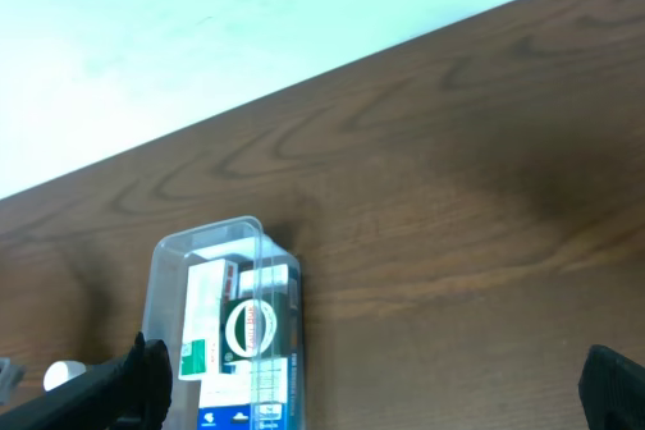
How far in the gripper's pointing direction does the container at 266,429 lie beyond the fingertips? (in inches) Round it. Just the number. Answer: 8
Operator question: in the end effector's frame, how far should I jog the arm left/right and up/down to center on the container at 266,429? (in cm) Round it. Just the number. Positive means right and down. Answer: [-10, 26]
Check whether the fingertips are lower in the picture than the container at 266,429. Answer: no
